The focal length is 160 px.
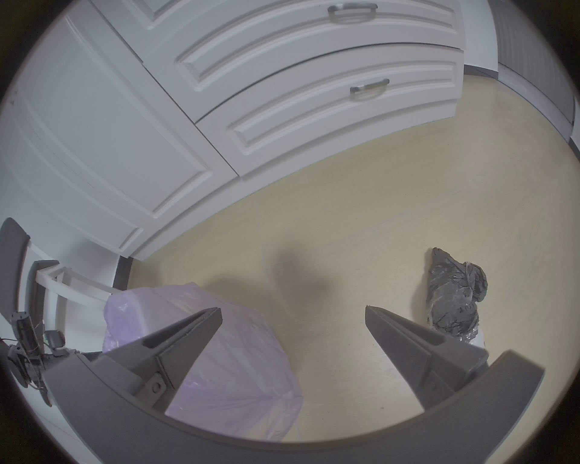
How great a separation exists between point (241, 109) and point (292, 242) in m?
0.31

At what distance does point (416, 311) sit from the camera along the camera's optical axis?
19.5 centimetres

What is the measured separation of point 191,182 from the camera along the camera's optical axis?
1.288 feet

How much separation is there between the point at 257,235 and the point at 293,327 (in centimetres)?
23.6

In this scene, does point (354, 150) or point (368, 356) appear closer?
point (368, 356)

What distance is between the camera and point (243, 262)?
38.2 cm

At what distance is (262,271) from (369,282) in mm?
225

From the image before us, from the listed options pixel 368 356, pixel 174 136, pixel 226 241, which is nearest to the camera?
pixel 368 356

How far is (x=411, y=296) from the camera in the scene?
209 mm

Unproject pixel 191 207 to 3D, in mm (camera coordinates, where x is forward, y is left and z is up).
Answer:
(476, 338, 82)

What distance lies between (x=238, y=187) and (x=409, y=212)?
1.494ft

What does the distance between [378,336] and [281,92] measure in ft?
1.32

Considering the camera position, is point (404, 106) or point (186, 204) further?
point (186, 204)

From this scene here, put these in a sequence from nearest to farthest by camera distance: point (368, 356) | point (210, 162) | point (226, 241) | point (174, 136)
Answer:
point (368, 356) < point (174, 136) < point (210, 162) < point (226, 241)

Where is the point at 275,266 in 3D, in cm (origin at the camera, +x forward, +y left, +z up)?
(34.3, 3.3, -7.6)

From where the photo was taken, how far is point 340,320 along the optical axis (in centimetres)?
24.2

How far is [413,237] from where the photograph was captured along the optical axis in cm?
24.9

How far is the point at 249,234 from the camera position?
1.360 ft

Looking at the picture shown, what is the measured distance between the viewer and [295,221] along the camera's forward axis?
0.38 m

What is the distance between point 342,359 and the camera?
20.8 cm

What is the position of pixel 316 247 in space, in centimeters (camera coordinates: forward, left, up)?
(32.4, -5.5, -3.3)

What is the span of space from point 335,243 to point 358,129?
12.73 inches

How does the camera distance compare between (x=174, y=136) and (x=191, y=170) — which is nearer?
(x=174, y=136)
